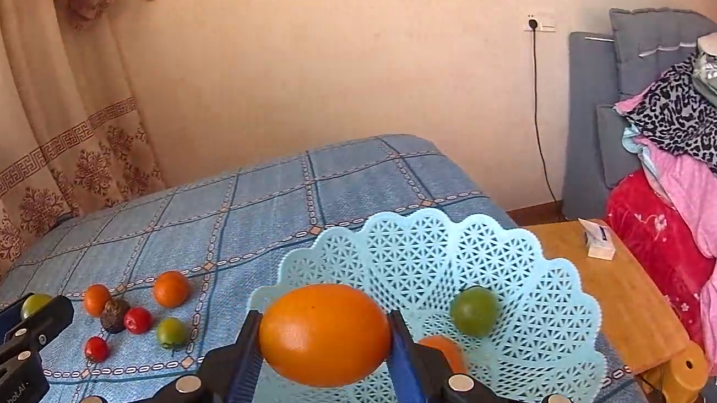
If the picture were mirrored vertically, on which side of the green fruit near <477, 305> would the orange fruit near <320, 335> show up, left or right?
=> Left.
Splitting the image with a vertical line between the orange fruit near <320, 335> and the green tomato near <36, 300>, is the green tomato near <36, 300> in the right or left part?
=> Left.
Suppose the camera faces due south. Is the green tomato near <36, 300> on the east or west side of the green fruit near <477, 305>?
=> East.
